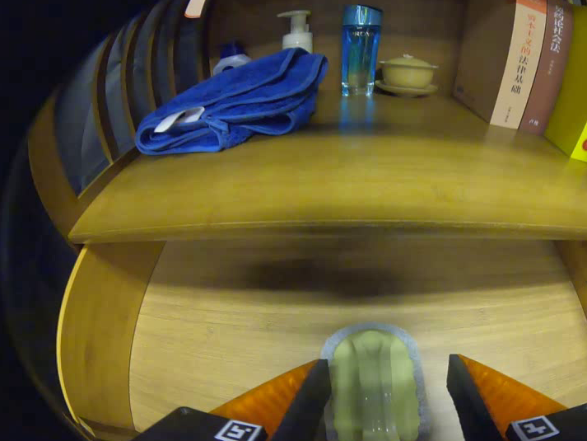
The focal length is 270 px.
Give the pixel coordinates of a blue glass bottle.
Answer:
[361, 49]

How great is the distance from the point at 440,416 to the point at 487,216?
0.590 ft

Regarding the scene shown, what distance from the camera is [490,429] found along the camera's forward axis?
0.043 metres

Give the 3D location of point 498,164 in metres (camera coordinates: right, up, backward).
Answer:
(0.149, 0.057, -0.158)

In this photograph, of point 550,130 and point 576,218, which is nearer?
point 576,218

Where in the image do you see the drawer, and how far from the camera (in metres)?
(197, 339), 0.232 metres

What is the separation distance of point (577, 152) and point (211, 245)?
43.5cm

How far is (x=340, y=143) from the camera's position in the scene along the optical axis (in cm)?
20.4

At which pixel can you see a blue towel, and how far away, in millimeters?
(238, 104), 209 millimeters

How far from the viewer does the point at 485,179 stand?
0.144m

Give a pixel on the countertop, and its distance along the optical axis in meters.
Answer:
(361, 190), 0.149 meters

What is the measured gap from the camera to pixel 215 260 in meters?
0.301

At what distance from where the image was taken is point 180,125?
0.217 metres

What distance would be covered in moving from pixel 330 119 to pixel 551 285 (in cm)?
31.5

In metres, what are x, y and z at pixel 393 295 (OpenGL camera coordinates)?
(0.089, -0.078, -0.224)

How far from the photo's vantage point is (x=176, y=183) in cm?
20.3

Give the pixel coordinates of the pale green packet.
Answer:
[375, 396]

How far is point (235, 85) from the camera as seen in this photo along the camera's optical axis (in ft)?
0.717

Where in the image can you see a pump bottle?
[297, 32]

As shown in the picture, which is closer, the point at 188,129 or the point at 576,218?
the point at 576,218

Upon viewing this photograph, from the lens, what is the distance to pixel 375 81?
339 millimetres

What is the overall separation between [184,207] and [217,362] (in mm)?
157

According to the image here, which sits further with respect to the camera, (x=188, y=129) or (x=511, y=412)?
(x=188, y=129)
